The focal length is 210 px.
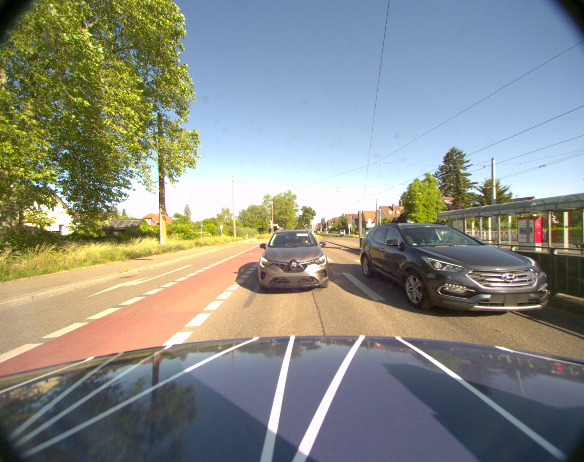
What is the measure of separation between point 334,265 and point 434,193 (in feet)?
136

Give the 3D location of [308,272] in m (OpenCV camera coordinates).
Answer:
(0.35, 0.91, 4.71)

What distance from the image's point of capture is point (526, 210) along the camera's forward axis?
11522 millimetres

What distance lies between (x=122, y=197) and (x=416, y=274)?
1671 centimetres

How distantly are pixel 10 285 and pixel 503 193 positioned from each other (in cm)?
6793

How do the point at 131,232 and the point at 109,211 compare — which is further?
the point at 131,232

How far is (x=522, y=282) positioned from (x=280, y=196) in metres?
77.7

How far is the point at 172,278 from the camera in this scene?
7.83m

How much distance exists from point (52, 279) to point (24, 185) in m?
4.02

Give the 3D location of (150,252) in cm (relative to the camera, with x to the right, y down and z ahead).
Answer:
(-874, 115, 1260)

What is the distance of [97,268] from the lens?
9.38 meters

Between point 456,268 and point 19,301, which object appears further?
point 19,301

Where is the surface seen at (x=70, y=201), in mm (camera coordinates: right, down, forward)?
(-15568, -2187, 14313)

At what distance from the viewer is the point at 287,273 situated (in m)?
4.55

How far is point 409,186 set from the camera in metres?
40.8

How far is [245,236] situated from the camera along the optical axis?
37.0 meters

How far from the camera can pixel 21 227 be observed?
9.10m

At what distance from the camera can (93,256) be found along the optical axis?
9718 mm

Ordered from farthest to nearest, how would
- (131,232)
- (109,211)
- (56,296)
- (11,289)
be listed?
(131,232), (109,211), (11,289), (56,296)

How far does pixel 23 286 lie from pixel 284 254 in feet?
27.9

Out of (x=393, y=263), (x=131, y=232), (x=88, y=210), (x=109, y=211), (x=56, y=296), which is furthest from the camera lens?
(x=131, y=232)

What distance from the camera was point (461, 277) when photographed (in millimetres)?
3185

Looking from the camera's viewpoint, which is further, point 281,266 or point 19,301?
point 19,301
